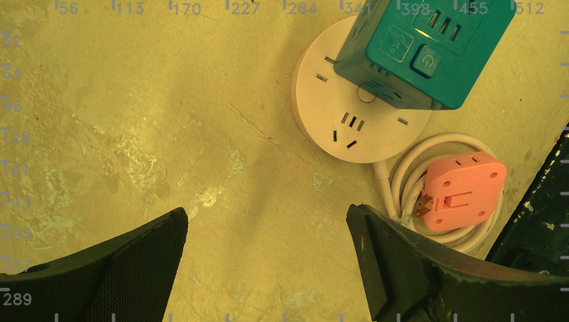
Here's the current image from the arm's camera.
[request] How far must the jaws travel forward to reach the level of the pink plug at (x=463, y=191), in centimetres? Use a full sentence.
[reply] Ignoring sideways offset, the pink plug at (x=463, y=191) is ahead of the fingertips along the gripper's axis by 4.9 centimeters.
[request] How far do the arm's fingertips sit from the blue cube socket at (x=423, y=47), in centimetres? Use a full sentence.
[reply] Measured at the fingertips, my distance to the blue cube socket at (x=423, y=47) is 10.7 centimeters.
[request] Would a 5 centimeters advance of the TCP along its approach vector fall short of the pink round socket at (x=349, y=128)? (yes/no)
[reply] Yes.
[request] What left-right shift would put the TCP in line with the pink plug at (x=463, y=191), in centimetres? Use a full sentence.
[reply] Seen from the wrist camera, the pink plug at (x=463, y=191) is offset from the fingertips by 14.3 centimeters to the right.
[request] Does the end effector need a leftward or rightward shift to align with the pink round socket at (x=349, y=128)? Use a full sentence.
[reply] From the hand's current position, the pink round socket at (x=349, y=128) is to the right.
